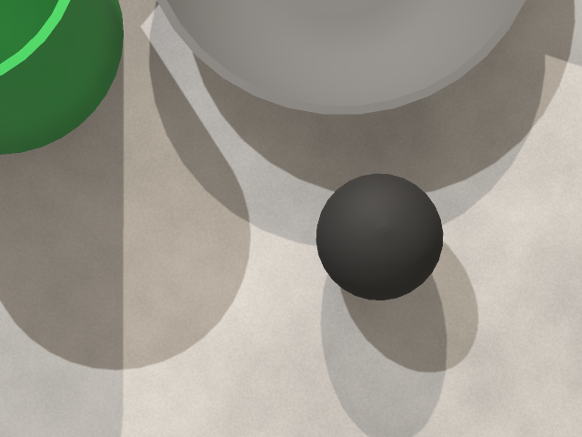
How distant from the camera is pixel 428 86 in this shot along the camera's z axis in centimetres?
41.9

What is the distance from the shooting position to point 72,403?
434mm

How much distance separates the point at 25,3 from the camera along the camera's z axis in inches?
17.67

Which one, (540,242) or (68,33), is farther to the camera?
(540,242)

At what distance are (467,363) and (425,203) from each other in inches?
2.54

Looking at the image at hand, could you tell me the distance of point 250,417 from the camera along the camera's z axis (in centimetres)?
43.4

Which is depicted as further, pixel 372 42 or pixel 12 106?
pixel 372 42

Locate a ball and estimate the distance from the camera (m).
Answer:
[379,237], 0.400 m

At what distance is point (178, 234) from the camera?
17.41 inches

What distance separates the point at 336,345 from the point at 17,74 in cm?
14.9

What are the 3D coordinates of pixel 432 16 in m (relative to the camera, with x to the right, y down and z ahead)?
(0.051, -0.072, 0.446)

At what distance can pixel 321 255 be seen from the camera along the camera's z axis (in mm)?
416

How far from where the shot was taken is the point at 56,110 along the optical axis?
415 mm

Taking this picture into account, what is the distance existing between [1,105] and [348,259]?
0.120 m

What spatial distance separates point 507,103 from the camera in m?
0.449

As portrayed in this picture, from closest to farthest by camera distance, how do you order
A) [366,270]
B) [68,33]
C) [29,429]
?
[68,33]
[366,270]
[29,429]

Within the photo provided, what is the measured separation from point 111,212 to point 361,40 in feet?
0.356

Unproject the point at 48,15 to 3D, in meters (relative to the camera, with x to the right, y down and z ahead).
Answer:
(-0.087, -0.073, 0.448)
